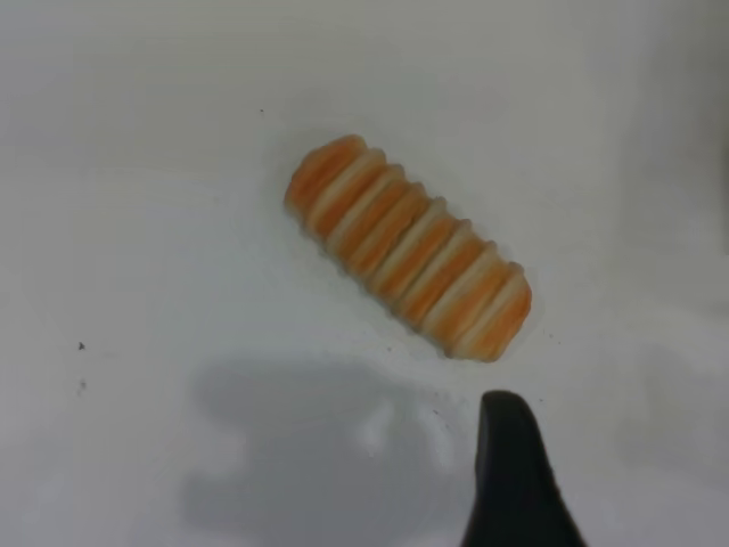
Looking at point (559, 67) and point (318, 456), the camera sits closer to point (318, 456).
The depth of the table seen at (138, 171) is 0.369 m.
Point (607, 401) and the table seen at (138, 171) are 0.273 m apart.
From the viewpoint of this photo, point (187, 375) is 0.346 m away.
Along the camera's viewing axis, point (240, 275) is 0.361 m out.
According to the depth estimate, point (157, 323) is 0.351 m from the camera.
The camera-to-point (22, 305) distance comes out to 0.346 m.
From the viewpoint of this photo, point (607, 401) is 0.366 m away.
